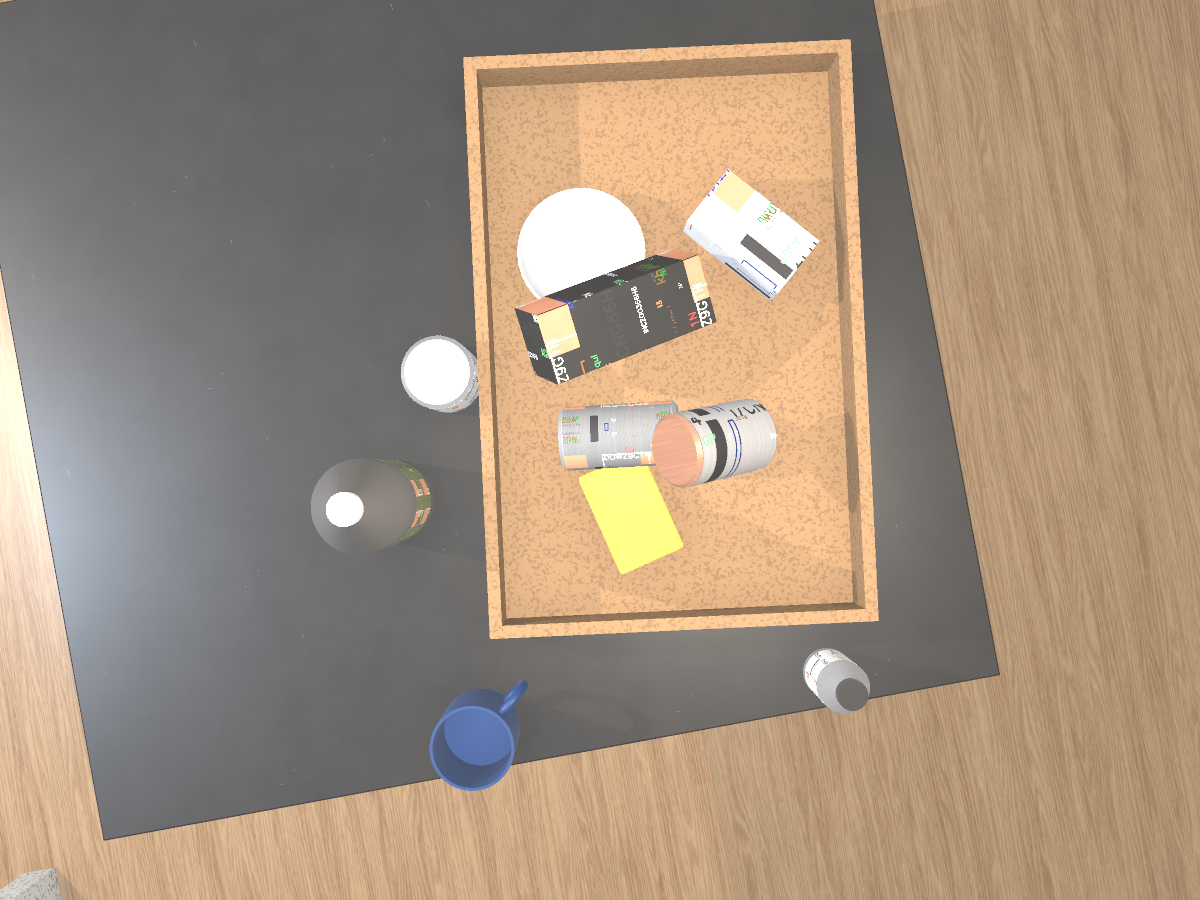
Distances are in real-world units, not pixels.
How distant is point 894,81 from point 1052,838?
128.6cm

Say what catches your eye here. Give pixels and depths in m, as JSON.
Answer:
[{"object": "can", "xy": [440, 374], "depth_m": 1.445}, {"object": "bowl", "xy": [576, 240], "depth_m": 1.549}]

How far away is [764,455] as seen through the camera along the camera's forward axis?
4.724 ft

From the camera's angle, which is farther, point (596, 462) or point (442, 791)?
point (442, 791)

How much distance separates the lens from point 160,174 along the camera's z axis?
1.557 meters

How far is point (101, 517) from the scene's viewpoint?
1.553 meters

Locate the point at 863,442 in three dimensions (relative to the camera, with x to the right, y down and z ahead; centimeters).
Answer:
(27.1, -0.8, 147.9)

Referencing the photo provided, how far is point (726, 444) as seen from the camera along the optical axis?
4.595 feet

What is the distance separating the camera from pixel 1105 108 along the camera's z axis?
94.41 inches

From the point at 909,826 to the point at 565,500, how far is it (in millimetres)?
1152

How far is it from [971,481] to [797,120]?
1.016 m

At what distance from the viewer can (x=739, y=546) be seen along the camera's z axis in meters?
1.550

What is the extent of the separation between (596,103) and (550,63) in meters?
0.089

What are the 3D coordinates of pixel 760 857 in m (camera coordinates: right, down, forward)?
(0.266, 0.676, 2.386)

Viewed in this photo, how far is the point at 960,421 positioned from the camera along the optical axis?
2.393 m

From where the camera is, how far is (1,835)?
2386mm
